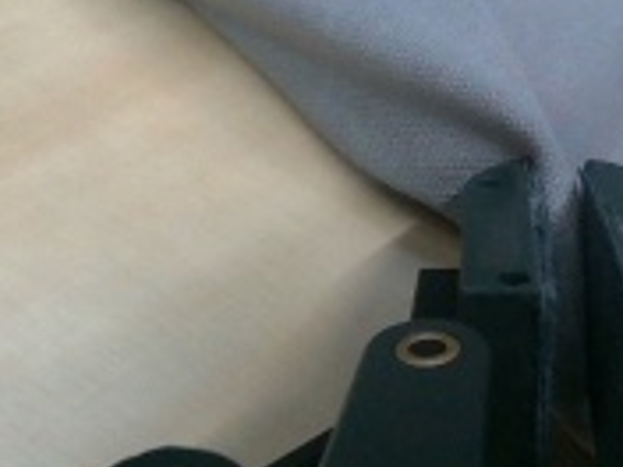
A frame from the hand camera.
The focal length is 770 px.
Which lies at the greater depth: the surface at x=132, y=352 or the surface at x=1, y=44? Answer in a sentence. Comparing how far the surface at x=132, y=352 and the surface at x=1, y=44 are from the camera, the farther is the surface at x=1, y=44.
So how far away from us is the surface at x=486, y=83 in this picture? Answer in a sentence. The surface at x=486, y=83 sits 4.0 inches from the camera.
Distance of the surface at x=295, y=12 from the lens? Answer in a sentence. The depth of the surface at x=295, y=12 is 4.4 inches.
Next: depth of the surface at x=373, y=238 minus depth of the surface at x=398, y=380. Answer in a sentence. The depth of the surface at x=373, y=238 exceeds that of the surface at x=398, y=380 by 1.8 inches.
